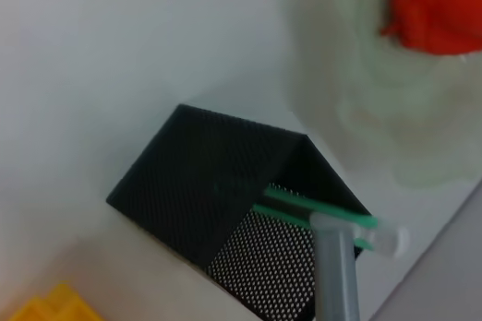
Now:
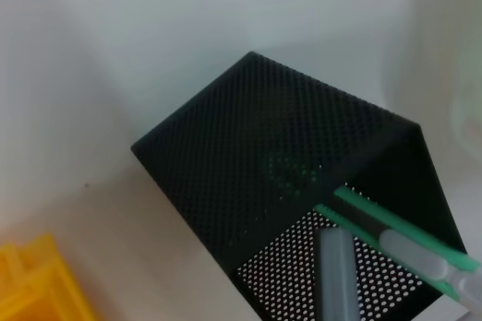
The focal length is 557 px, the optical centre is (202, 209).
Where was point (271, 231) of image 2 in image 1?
[225, 233]
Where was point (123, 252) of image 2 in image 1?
[119, 285]
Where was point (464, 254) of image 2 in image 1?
[369, 215]
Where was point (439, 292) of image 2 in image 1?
[360, 249]
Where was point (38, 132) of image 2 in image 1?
[31, 206]
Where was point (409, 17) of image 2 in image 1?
[292, 48]
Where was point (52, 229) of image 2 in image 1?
[58, 280]
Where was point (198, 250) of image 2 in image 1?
[178, 268]
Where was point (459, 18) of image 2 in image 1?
[331, 39]
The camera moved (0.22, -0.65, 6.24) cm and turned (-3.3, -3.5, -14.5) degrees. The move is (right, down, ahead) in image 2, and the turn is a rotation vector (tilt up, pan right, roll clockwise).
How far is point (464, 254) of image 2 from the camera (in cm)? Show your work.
Match in image 1: (369, 215)
Lens distortion: small
With the camera's turn undone = (369, 215) rotated by (3.3, 3.5, 14.5) degrees = (403, 230)
Disparity in x = 403 - 464 = -61 px
Pixels from centre = 403 - 202 = 201 px
Depth = (focal length × move right - pixels from centre × move ahead) / disparity = (557 × 0.22 - 201 × 6.24) / (-61) = (122.54 - 1254.24) / (-61) = -1131.7 / (-61) = 18.6 cm
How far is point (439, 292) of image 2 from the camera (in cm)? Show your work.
Match in image 1: (360, 249)
Lens distortion: small
With the camera's turn undone = (360, 249) rotated by (3.3, 3.5, 14.5) degrees = (385, 261)
Disparity in x = 385 - 439 = -54 px
Pixels from centre = 385 - 202 = 183 px
Depth = (focal length × move right - pixels from centre × move ahead) / disparity = (557 × 0.22 - 183 × 6.24) / (-54) = (122.54 - 1141.92) / (-54) = -1019.38 / (-54) = 18.9 cm
